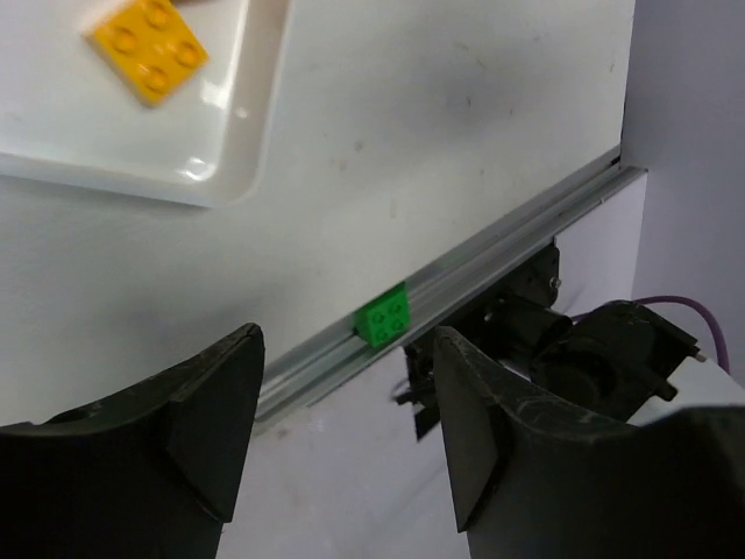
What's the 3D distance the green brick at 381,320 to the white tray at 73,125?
22.2 centimetres.

